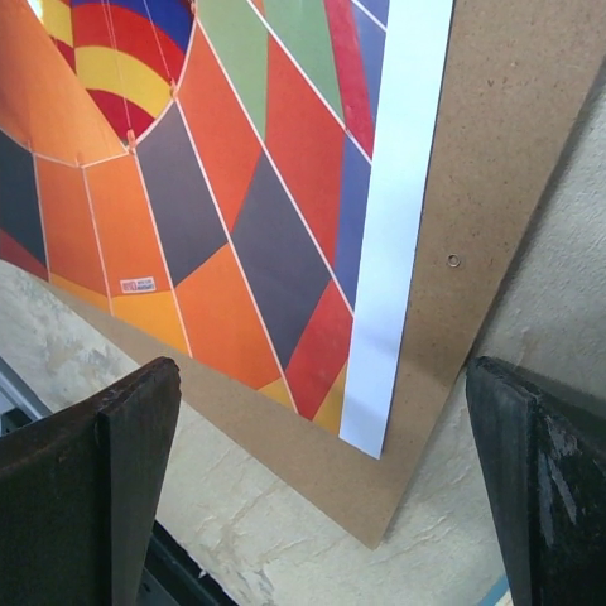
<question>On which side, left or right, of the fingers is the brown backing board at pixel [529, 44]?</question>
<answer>right</answer>
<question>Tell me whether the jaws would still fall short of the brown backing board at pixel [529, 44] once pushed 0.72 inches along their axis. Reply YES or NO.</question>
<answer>YES</answer>
